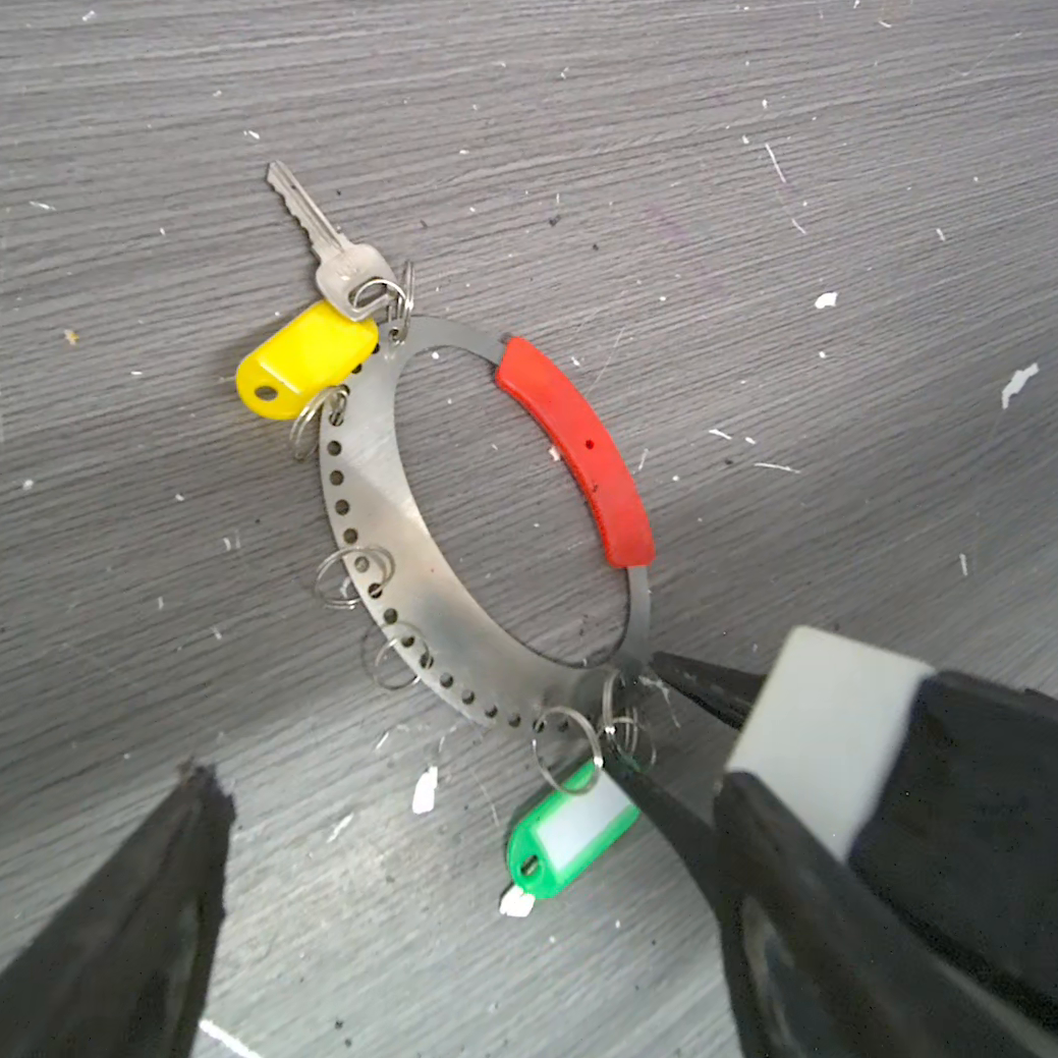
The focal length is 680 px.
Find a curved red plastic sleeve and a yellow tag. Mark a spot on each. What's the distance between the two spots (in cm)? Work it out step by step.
Curved red plastic sleeve: pixel (530, 375), depth ≈ 22.0 cm
Yellow tag: pixel (305, 358), depth ≈ 19.1 cm
Offset in the image plane ≈ 6.5 cm
Depth offset = 22.0 − 19.1 = 2.9 cm
Distance = √(offset in the image plane² + depth offset²) = √(6.5² + 2.9²) = 7.1 cm
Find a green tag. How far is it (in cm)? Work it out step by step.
Location: (563, 833)
Edges: (539, 804), (592, 863)
Size in the image = √((592 − 539)² + (863 − 804)²) = 79 px
Physical size ≈ 2.2 cm
Depth = focal length × physical size ÷ size in the image = 680 × 2.2 ÷ 79 = 18.9 cm
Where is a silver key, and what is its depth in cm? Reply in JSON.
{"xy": [352, 265], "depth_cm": 20.9}
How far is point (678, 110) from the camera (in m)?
0.269
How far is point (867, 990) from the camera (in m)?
0.061
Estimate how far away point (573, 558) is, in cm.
22.1
